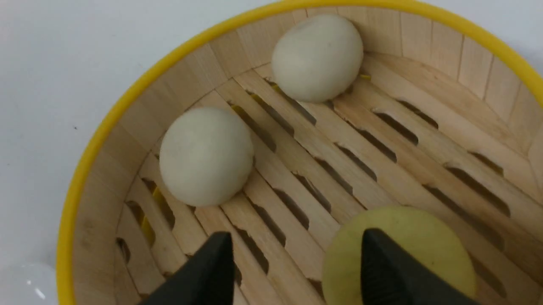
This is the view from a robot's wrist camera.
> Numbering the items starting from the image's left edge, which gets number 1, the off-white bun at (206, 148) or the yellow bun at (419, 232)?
The off-white bun.
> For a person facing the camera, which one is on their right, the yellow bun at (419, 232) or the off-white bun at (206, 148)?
The off-white bun.
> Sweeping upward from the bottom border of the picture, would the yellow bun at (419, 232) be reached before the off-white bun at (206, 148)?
Yes.
